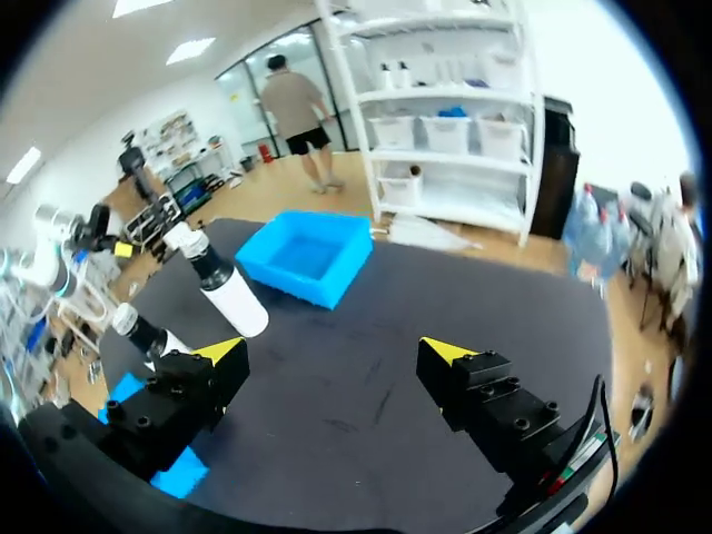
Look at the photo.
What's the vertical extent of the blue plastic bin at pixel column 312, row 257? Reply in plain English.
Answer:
I'd say 73 mm.
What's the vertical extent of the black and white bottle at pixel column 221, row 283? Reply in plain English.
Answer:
Its top is 197 mm up.
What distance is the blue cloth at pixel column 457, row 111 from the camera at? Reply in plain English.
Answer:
I'd say 1048 mm.
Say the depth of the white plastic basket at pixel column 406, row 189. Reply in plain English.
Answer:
Roughly 1504 mm.
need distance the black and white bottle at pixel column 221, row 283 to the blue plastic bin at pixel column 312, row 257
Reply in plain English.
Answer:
Straight line: 226 mm.
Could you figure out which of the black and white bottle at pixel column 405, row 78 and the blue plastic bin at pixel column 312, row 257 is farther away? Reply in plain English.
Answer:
The black and white bottle is the farther one.
